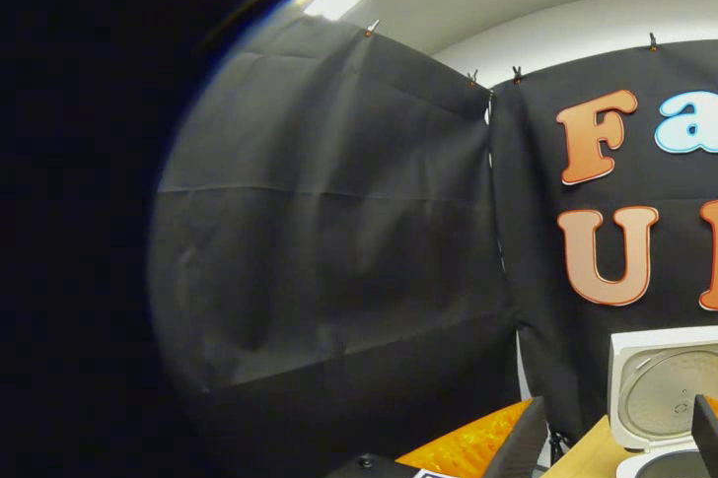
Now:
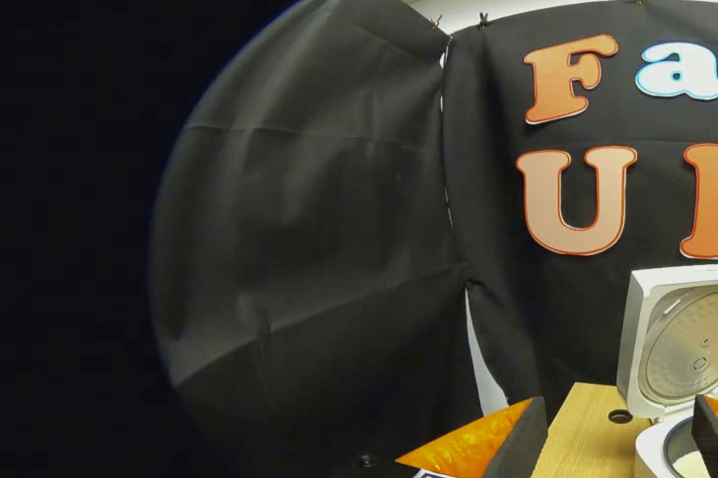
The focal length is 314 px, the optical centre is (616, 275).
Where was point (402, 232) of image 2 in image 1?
[459, 280]
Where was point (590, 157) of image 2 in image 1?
[618, 216]
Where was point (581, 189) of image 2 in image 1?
[612, 246]
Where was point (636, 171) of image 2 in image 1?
[658, 230]
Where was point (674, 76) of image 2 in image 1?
[690, 130]
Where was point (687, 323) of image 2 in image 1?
[662, 377]
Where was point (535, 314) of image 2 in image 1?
[577, 353]
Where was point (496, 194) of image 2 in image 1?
[543, 246]
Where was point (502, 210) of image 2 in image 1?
[549, 261]
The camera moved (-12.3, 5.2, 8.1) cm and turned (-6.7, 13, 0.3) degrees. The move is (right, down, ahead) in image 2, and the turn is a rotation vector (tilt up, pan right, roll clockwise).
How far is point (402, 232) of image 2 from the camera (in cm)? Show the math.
Same point in image 1: (459, 280)
Lens distortion: too large to triangulate
Depth by eye ≈ 68.3 cm
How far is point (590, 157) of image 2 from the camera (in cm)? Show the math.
Same point in image 1: (618, 216)
Lens distortion: too large to triangulate
Depth by eye ≈ 76.6 cm
